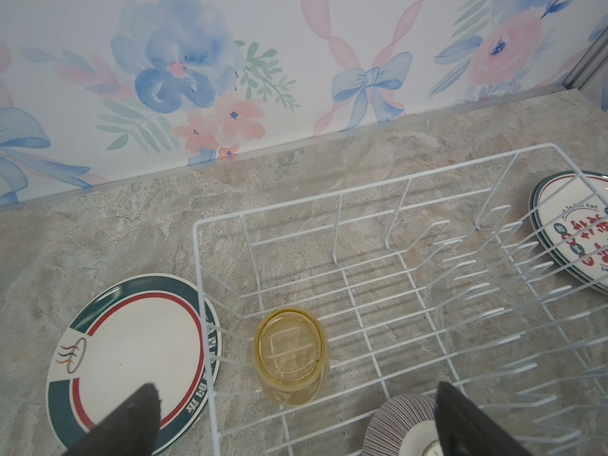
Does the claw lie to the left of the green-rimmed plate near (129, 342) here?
No
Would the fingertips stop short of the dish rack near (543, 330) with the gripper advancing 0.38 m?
No
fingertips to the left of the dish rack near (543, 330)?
Yes
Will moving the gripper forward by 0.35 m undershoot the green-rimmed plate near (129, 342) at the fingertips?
No
